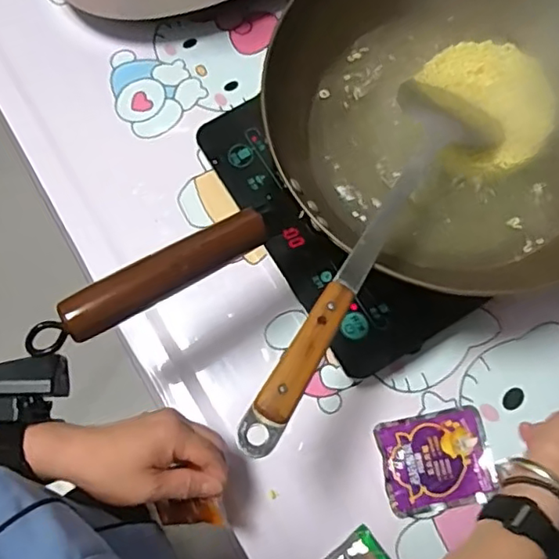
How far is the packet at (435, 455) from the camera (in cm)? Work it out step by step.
Endpoints: (383, 477), (492, 454)
Actual size ≈ 9.3 cm
Size in pixels = sqrt((492 - 383)^2 + (477 - 454)^2) = 111 px
Focal length ≈ 580 px
Depth = focal length * actual size / size in pixels = 580 * 9.3 / 111 = 48.6 cm
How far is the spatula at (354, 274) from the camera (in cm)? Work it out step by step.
Endpoints: (478, 107), (237, 437)
Actual size ≈ 29.8 cm
Size in pixels = sqrt((478 - 237)^2 + (437 - 107)^2) = 409 px
Depth = focal length * actual size / size in pixels = 580 * 29.8 / 409 = 42.3 cm
